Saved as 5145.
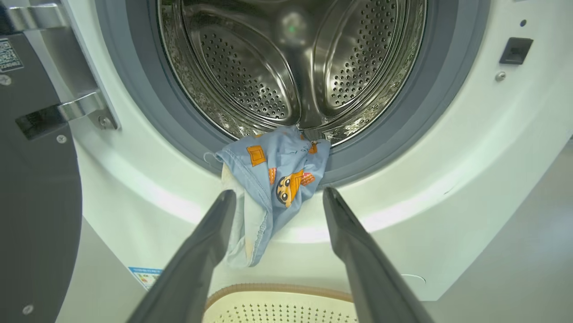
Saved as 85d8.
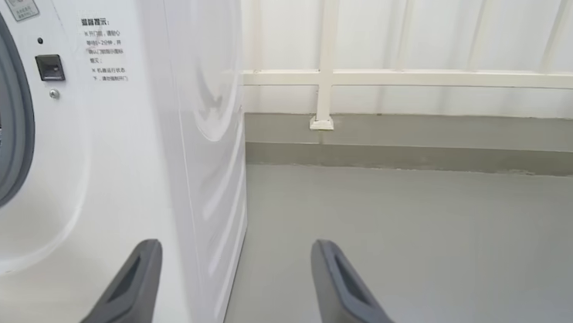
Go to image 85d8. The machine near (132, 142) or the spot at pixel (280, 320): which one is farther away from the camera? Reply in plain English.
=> The spot at pixel (280, 320) sits farther back.
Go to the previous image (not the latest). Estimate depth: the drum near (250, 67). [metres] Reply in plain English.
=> The depth is 0.517 m.
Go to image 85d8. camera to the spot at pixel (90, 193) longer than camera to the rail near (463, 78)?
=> no
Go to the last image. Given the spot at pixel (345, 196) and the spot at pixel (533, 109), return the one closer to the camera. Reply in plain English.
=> I'd say the spot at pixel (345, 196).
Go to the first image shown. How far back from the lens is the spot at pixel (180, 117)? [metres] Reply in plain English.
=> It's roughly 0.232 m from the lens.
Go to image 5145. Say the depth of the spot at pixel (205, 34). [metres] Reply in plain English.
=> 0.476 m.
